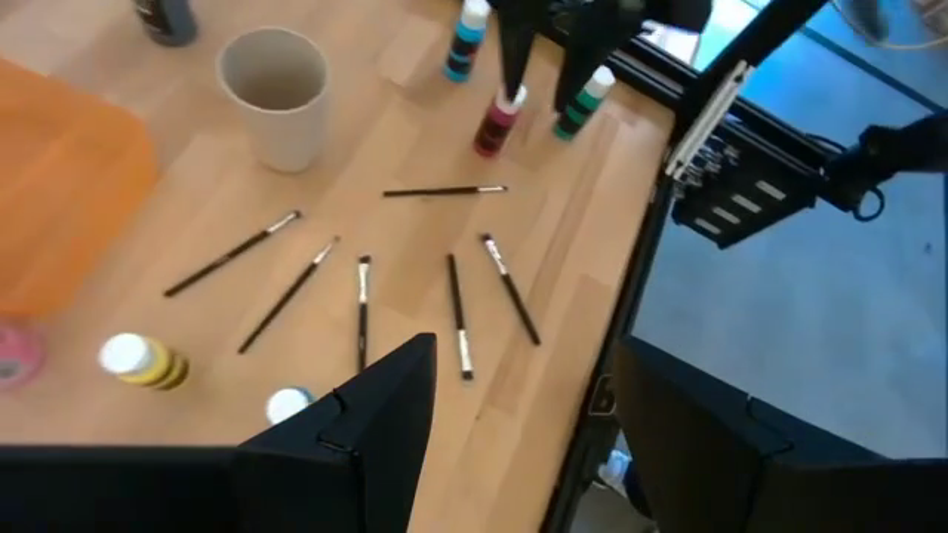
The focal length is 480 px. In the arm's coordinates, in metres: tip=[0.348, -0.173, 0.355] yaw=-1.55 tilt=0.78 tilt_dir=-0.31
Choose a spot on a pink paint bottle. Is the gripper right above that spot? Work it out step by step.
Pink paint bottle: pixel (21, 347)
Where the gripper would land: (368, 435)
Error right in the image ≈ -0.266 m
Error up in the image ≈ 0.059 m
Image right, in the arm's axes = (cos(yaw), sin(yaw)) = (cos(-1.55), sin(-1.55)) = (0.021, -1.000)
Image up, in the arm's axes = (-sin(yaw), cos(yaw)) = (1.000, 0.021)
Move = error right * image right + error up * image up = -0.266 * (0.021, -1.000) + 0.059 * (1.000, 0.021) = (0.053, 0.267) m
Target = tip + move = (0.348, -0.173) + (0.053, 0.267) = (0.401, 0.094) m
Length of the move = sqrt(0.053^2 + 0.267^2) = 0.272 m
Lined up (within 0.02 m)? 0.272 >= 0.02, so no
